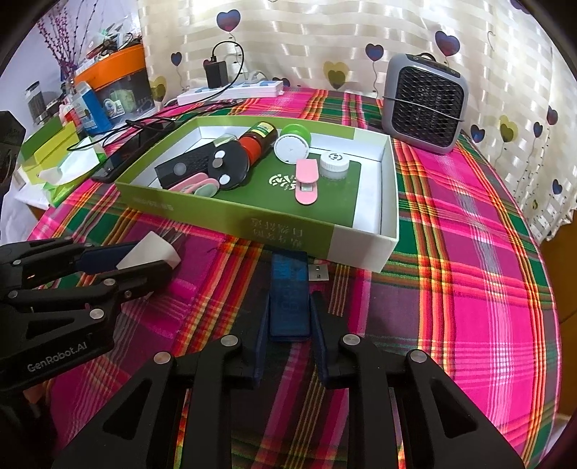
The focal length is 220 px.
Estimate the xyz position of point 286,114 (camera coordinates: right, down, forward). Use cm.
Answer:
(0.0, -20.4, 31.5)

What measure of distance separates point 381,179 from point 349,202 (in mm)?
54

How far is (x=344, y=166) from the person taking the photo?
184 mm

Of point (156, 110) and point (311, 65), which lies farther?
point (156, 110)

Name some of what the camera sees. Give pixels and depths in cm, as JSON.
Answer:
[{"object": "blue USB stick", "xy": [290, 289], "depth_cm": 11.9}]

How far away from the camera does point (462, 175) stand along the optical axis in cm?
22.1

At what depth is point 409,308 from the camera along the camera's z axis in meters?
0.121

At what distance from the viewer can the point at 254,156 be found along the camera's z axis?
0.195 metres

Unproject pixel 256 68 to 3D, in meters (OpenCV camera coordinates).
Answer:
(-0.075, -0.432, 0.425)

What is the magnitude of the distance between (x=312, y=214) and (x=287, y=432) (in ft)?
0.487

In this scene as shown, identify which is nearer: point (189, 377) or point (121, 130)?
point (189, 377)

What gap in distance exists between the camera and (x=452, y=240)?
15.2 centimetres

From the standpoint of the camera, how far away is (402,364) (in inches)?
2.59

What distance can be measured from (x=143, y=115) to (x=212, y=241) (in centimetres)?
55.4

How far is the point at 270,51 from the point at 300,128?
1.256 feet

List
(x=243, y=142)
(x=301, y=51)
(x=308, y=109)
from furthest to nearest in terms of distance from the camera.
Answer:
(x=301, y=51) → (x=308, y=109) → (x=243, y=142)

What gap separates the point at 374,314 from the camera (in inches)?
4.78

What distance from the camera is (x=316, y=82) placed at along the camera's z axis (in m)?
0.430
